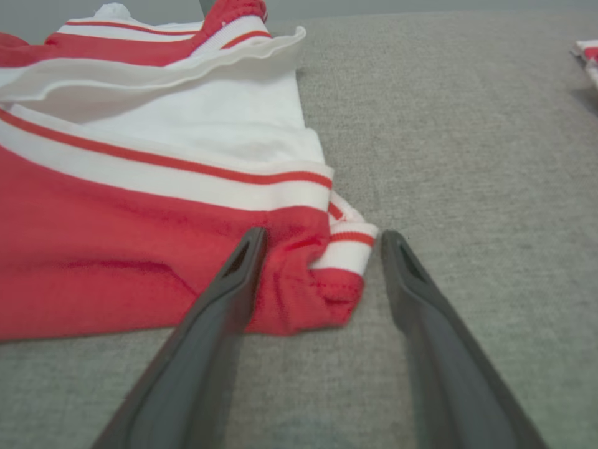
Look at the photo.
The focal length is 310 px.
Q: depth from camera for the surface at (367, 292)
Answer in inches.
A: 3.5 in or so.
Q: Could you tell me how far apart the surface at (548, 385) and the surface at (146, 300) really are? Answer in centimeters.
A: That's roughly 11.0 cm.
